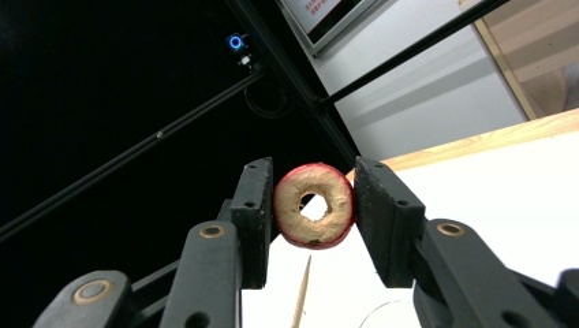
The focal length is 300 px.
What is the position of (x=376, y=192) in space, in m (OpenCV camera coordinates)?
(0.024, 0.008, 0.081)

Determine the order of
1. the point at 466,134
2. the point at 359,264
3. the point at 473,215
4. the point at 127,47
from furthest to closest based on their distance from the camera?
the point at 466,134
the point at 127,47
the point at 359,264
the point at 473,215

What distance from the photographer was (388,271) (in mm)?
74

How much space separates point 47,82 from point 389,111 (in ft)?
4.76

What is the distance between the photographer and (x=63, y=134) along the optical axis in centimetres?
100.3

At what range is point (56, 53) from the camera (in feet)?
3.33

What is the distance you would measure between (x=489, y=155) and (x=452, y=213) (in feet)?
0.35

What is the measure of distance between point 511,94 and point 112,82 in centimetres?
154.4

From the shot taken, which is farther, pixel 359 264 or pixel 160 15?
pixel 160 15

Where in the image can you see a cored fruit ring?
[314,204]

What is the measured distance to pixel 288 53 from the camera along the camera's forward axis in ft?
4.59

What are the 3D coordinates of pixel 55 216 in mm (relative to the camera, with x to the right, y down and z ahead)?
(-767, 174, 967)

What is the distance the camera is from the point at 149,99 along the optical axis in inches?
44.95

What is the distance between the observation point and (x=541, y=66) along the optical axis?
109.7cm

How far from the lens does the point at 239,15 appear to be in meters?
1.25

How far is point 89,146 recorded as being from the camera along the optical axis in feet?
3.39

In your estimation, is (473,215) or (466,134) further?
(466,134)

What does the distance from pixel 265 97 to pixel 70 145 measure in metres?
0.78
